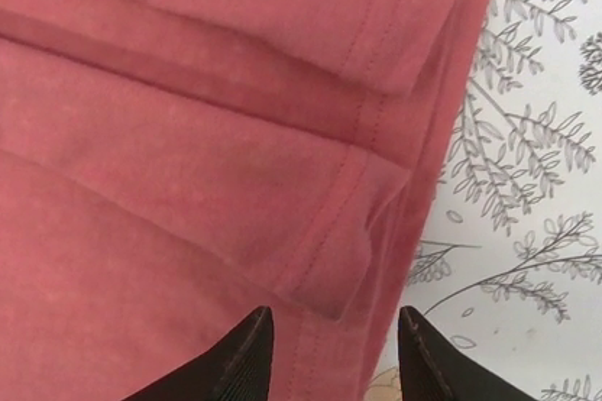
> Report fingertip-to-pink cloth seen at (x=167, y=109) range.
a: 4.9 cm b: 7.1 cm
b: 7.1 cm
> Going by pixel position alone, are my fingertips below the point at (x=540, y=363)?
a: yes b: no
b: no
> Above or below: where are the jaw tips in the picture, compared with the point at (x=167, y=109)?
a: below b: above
a: below
